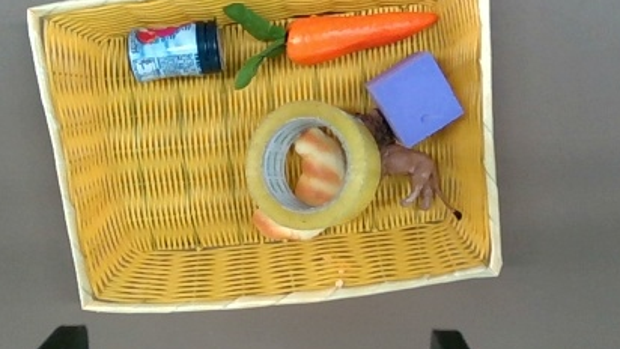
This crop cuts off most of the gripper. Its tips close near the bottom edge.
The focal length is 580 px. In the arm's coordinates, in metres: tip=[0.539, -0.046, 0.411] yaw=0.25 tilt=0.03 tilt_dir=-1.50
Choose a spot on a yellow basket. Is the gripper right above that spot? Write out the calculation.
Yellow basket: at (151, 155)
Where the gripper would land: (289, 137)
Offset right in the image ≈ -0.136 m
Offset up in the image ≈ -0.020 m
Image right, in the arm's axes = (cos(yaw), sin(yaw)) = (cos(0.25), sin(0.25)) = (0.969, 0.247)
Image up, in the arm's axes = (-sin(yaw), cos(yaw)) = (-0.247, 0.969)
Move = offset right * image right + offset up * image up = -0.136 * (0.969, 0.247) + (-0.020) * (-0.247, 0.969) = (-0.127, -0.053) m
New position = tip + move = (0.539, -0.046) + (-0.127, -0.053) = (0.412, -0.099) m
Length of the move = sqrt((-0.127)^2 + (-0.053)^2) = 0.138 m
Lined up (within 0.02 m)? 0.138 >= 0.02, so no
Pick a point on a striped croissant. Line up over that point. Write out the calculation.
Striped croissant: at (324, 166)
Where the gripper would land: (289, 137)
Offset right in the image ≈ 0.031 m
Offset up in the image ≈ -0.027 m
Image right, in the arm's axes = (cos(yaw), sin(yaw)) = (cos(0.25), sin(0.25)) = (0.969, 0.247)
Image up, in the arm's axes = (-sin(yaw), cos(yaw)) = (-0.247, 0.969)
Move = offset right * image right + offset up * image up = 0.031 * (0.969, 0.247) + (-0.027) * (-0.247, 0.969) = (0.037, -0.019) m
New position = tip + move = (0.539, -0.046) + (0.037, -0.019) = (0.576, -0.065) m
Length of the move = sqrt(0.037^2 + (-0.019)^2) = 0.042 m
Lined up before the move (within 0.02 m)? 0.042 >= 0.02, so no
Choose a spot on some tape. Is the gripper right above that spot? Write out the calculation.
Tape: at (267, 182)
Where the gripper would land: (289, 137)
Offset right in the image ≈ -0.020 m
Offset up in the image ≈ -0.034 m
Image right, in the arm's axes = (cos(yaw), sin(yaw)) = (cos(0.25), sin(0.25)) = (0.969, 0.247)
Image up, in the arm's axes = (-sin(yaw), cos(yaw)) = (-0.247, 0.969)
Move = offset right * image right + offset up * image up = -0.020 * (0.969, 0.247) + (-0.034) * (-0.247, 0.969) = (-0.011, -0.038) m
New position = tip + move = (0.539, -0.046) + (-0.011, -0.038) = (0.528, -0.084) m
Length of the move = sqrt((-0.011)^2 + (-0.038)^2) = 0.040 m
Lined up (within 0.02 m)? 0.040 >= 0.02, so no
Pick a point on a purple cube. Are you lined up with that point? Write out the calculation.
Purple cube: at (411, 92)
Where the gripper would land: (289, 137)
Offset right in the image ≈ 0.107 m
Offset up in the image ≈ 0.042 m
Image right, in the arm's axes = (cos(yaw), sin(yaw)) = (cos(0.25), sin(0.25)) = (0.969, 0.247)
Image up, in the arm's axes = (-sin(yaw), cos(yaw)) = (-0.247, 0.969)
Move = offset right * image right + offset up * image up = 0.107 * (0.969, 0.247) + 0.042 * (-0.247, 0.969) = (0.093, 0.067) m
New position = tip + move = (0.539, -0.046) + (0.093, 0.067) = (0.632, 0.021) m
Length of the move = sqrt(0.093^2 + 0.067^2) = 0.115 m
Lined up (within 0.02 m)? 0.115 >= 0.02, so no
